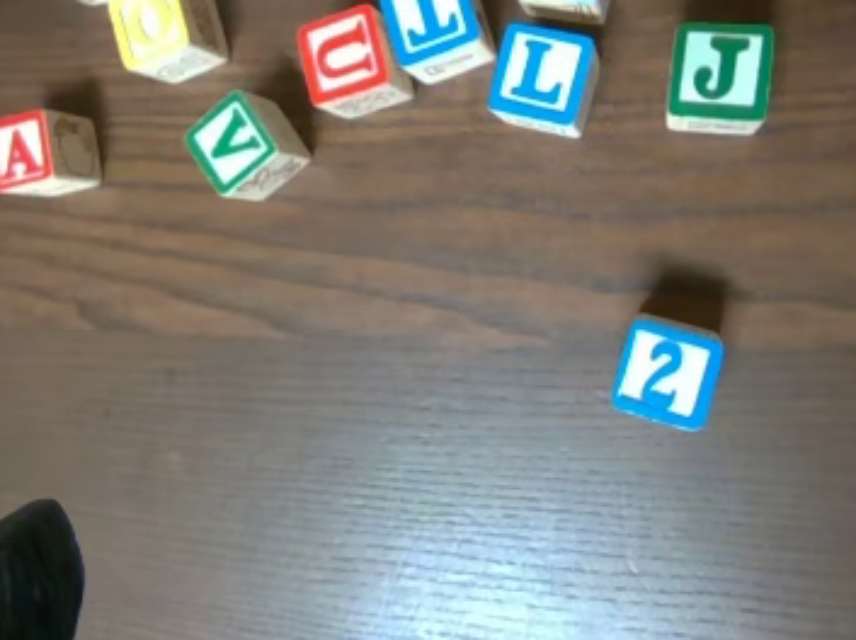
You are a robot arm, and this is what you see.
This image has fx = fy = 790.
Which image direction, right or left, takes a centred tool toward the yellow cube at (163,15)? left
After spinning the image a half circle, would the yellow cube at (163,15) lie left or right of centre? right
